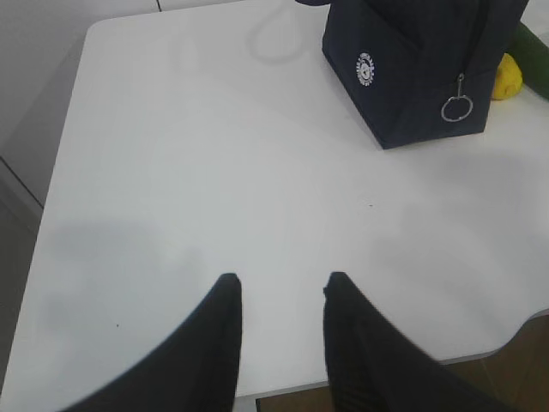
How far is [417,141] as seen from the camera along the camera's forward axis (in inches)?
16.00

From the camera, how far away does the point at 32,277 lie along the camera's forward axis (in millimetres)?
347

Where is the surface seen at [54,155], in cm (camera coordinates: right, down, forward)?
(-37.9, -6.2, 73.3)

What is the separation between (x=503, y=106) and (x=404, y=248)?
212 mm

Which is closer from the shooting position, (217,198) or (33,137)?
(217,198)

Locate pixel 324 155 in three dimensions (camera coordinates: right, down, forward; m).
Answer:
(0.049, -0.035, 0.412)

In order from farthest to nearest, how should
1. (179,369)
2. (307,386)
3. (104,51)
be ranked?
(104,51) > (307,386) > (179,369)

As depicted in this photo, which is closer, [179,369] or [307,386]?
[179,369]

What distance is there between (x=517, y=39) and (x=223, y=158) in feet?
1.10

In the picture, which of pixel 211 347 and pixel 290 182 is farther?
pixel 290 182

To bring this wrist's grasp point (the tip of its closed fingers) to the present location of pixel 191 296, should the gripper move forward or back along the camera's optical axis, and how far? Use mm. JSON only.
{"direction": "forward", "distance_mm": 209}

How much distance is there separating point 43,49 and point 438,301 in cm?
59.0

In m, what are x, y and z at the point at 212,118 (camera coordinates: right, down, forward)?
(-0.067, -0.079, 0.455)

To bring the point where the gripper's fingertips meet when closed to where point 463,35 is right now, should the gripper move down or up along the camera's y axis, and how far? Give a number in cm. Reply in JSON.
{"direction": "up", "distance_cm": 15.9}

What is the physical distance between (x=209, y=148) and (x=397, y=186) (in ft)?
0.61

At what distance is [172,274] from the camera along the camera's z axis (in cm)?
34.2

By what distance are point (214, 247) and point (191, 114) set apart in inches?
6.81

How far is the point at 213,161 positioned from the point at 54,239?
0.511ft

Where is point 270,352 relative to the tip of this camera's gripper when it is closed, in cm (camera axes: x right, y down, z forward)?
(-0.6, 7.8, 17.9)

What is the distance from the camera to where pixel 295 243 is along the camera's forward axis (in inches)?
13.88

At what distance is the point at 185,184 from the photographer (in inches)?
15.73

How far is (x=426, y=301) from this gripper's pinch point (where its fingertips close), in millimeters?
229

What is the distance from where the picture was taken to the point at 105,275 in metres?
0.34

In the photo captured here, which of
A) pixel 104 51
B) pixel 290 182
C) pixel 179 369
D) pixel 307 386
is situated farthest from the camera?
pixel 104 51

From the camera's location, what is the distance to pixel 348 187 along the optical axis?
1.267 ft

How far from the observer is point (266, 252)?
349mm

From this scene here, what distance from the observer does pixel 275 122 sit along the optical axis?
445 mm
